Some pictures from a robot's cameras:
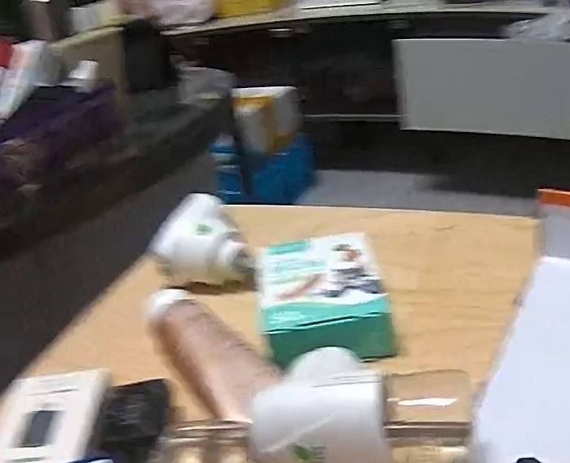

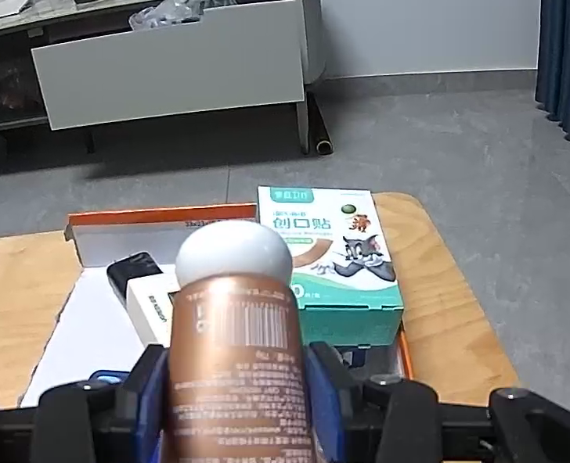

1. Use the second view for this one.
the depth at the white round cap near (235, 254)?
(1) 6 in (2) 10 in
1
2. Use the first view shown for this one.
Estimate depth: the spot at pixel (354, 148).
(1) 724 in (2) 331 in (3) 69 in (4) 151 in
3
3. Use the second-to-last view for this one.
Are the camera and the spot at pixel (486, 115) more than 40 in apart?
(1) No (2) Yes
2
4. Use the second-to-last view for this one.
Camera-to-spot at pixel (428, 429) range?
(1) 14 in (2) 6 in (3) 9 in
3
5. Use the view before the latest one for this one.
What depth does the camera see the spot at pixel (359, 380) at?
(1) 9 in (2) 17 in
1
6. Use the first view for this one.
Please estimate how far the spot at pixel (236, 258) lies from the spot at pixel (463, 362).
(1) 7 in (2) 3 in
1
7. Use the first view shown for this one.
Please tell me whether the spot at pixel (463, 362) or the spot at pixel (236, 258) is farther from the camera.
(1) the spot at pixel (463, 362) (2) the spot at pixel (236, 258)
2
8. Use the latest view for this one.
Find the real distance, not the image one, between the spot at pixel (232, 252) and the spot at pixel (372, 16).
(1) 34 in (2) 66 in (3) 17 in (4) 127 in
2
